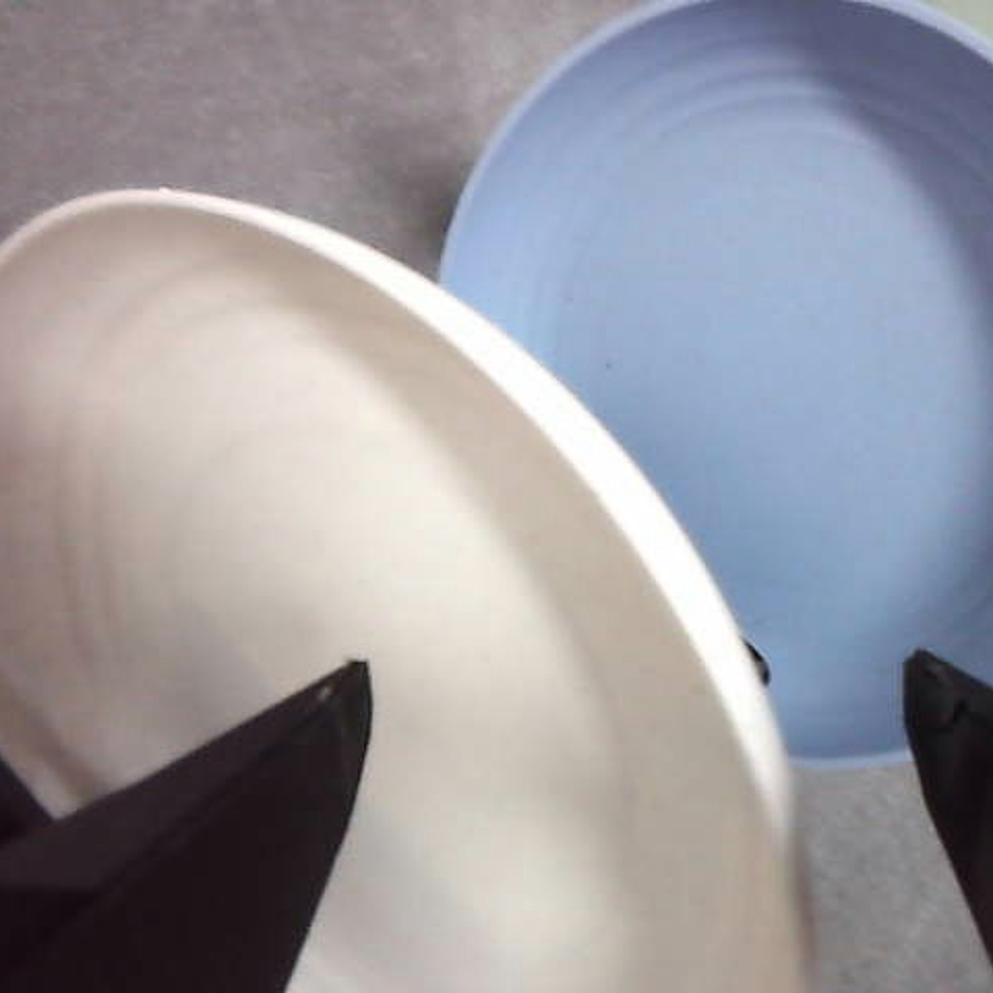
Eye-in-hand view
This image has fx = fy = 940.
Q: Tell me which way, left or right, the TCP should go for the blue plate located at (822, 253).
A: Right, that's it.
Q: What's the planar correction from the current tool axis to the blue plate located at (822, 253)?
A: You'd move 4.8cm to the right and 4.6cm up.
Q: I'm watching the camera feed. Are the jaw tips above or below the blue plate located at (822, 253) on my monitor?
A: The jaw tips appear below the blue plate located at (822, 253) in the image.
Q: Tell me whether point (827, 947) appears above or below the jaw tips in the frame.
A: In the frame, point (827, 947) is below the jaw tips.
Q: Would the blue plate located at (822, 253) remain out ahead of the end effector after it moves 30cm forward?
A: No.
